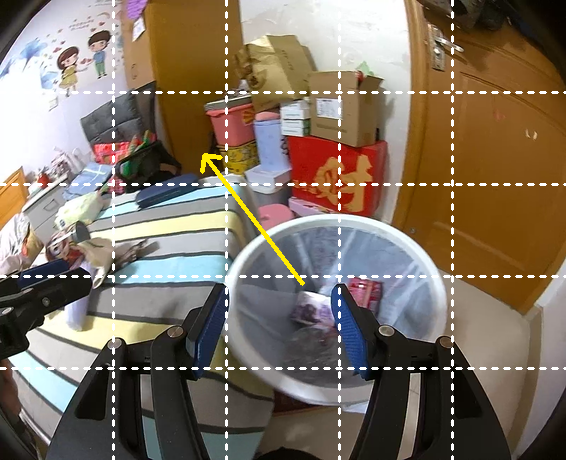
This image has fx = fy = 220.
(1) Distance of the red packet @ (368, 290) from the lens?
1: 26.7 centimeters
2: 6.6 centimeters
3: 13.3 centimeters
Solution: 1
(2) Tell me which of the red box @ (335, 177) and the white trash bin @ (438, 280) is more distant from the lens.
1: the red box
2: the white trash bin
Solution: 1
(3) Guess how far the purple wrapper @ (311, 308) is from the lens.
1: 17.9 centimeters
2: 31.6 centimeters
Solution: 2
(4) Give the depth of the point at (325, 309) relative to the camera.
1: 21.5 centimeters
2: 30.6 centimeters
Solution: 2
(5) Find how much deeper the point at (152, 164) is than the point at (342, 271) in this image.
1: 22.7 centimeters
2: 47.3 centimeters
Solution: 2
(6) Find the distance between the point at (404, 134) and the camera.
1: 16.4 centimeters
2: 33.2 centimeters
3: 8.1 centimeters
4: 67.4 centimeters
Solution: 4
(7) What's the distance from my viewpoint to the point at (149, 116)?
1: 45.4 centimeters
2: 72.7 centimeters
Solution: 2
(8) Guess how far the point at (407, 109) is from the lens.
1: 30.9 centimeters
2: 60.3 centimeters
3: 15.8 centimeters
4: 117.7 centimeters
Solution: 2
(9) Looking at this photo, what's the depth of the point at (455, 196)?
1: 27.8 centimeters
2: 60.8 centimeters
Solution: 2
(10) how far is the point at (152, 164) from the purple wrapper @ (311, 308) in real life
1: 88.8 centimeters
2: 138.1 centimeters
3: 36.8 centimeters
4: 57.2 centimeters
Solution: 1
